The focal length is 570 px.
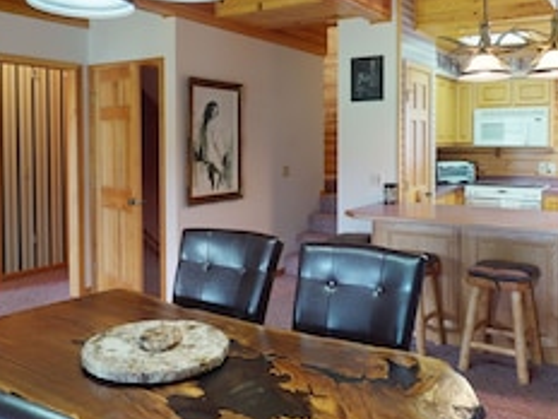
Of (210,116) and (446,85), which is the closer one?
(210,116)

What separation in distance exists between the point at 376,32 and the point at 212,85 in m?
1.42

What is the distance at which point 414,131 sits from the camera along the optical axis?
15.3 ft

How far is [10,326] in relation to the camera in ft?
6.80

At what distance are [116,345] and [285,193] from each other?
417 cm

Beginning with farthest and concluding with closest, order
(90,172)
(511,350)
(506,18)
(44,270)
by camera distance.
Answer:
(44,270) > (90,172) > (506,18) > (511,350)

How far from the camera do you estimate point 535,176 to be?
6206mm

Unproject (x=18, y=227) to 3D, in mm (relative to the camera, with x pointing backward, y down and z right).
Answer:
(-5749, 145, -2583)

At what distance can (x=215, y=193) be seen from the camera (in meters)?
4.98

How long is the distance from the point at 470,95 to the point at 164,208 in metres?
3.67

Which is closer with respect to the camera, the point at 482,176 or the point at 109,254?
the point at 109,254

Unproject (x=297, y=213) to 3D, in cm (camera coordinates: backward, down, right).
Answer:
(-608, 0, 19)

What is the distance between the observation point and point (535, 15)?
411cm

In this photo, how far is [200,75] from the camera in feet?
15.3

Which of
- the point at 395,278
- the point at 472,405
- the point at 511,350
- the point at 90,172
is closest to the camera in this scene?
the point at 472,405

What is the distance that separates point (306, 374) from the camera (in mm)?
1628

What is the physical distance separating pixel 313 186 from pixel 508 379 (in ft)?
11.1

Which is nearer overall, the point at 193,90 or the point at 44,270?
the point at 193,90

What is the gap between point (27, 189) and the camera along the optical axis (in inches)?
231

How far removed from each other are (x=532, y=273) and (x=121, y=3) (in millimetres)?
2521

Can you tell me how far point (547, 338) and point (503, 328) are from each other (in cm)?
24

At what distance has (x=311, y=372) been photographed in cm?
164

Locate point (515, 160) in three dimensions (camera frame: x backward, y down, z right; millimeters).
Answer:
(-6306, -577, 2617)
